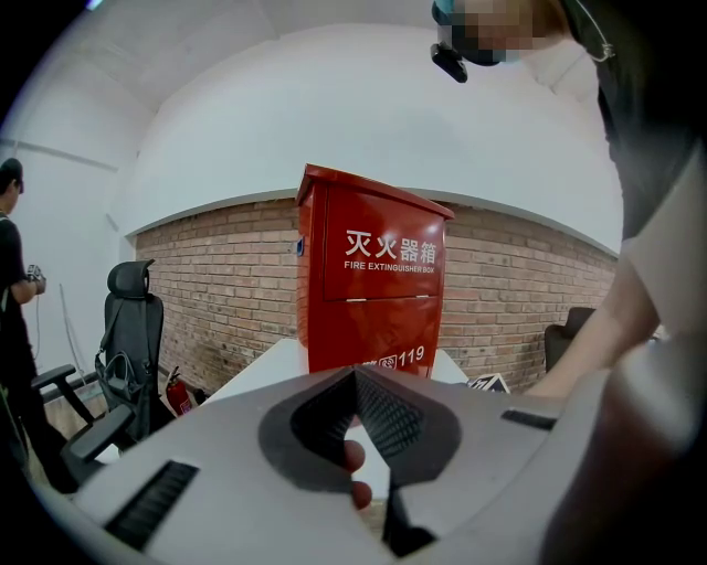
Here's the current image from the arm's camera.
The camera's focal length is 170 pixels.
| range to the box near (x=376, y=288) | 12.0 inches |
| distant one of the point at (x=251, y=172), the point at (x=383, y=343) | the point at (x=251, y=172) |
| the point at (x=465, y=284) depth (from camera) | 27.4 inches |
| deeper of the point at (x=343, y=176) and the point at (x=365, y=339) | the point at (x=365, y=339) |
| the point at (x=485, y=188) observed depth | 20.4 inches |
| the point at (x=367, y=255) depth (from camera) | 11.4 inches |
